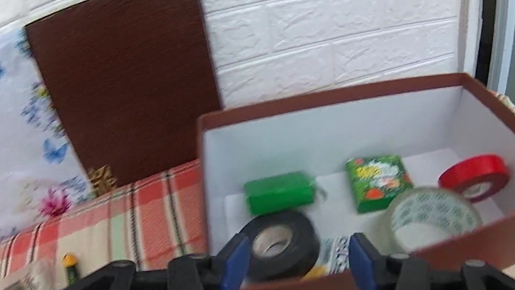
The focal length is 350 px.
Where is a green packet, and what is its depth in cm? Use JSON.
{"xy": [377, 181], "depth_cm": 34.4}
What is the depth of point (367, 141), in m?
0.37
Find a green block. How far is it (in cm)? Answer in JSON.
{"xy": [279, 192], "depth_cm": 31.4}
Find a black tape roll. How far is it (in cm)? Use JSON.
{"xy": [281, 247], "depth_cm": 28.8}
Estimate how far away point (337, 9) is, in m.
0.47
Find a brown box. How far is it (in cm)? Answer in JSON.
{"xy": [469, 249], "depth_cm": 20.2}
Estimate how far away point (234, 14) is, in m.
0.41
